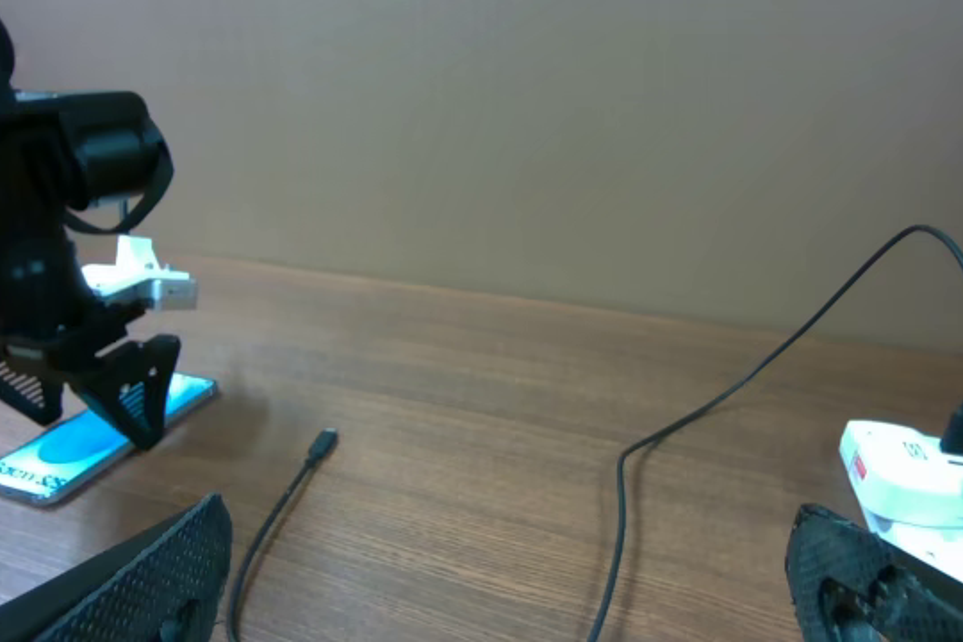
**What sign is the white adapter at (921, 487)'s horizontal offset from centre if rightward counts as positive, positive or negative?**
positive

**Which direction word would guide someone correctly about where the phone is relative to the white adapter, right or left?**
left

**Suppose the robot wants the phone to leave its view as fast as possible. Should it rotate the camera left or right?**
right

